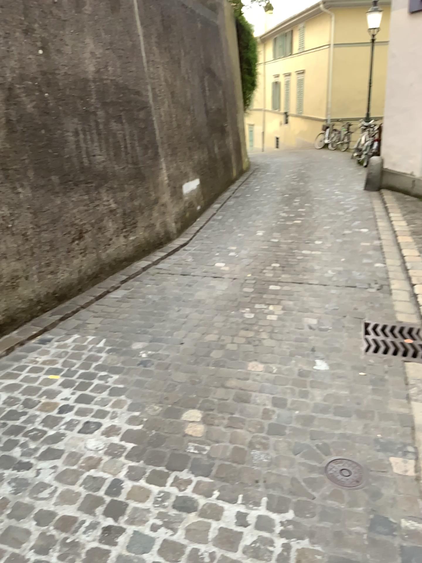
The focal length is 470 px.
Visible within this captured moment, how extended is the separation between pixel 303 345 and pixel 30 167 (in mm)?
2226

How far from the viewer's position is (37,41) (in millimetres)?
3342

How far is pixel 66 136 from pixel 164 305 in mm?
1511

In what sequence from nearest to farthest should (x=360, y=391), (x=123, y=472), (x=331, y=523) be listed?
(x=331, y=523), (x=123, y=472), (x=360, y=391)

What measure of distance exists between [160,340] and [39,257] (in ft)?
3.64

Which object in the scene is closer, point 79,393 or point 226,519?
point 226,519

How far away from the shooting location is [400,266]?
4406 mm

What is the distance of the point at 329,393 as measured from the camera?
2490 millimetres

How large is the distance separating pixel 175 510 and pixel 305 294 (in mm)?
2314

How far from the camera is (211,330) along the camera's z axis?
10.6ft

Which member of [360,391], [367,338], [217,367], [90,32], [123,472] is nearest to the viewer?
[123,472]

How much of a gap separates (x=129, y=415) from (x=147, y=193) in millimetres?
2959

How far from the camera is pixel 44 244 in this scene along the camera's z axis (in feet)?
11.3

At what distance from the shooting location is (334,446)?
2104 mm

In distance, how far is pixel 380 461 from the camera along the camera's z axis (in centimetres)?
201

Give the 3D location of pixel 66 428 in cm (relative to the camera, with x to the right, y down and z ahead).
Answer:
(-69, 71, 223)

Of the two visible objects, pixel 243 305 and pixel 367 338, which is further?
pixel 243 305

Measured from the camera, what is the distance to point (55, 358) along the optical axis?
9.45 ft

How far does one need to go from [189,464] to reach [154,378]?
2.36 ft

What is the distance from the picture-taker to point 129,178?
14.8ft

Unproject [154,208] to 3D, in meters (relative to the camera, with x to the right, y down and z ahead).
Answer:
(-0.61, -0.75, 4.97)

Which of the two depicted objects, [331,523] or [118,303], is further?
[118,303]

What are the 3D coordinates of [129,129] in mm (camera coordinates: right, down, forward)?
(-784, -1432, 4500)
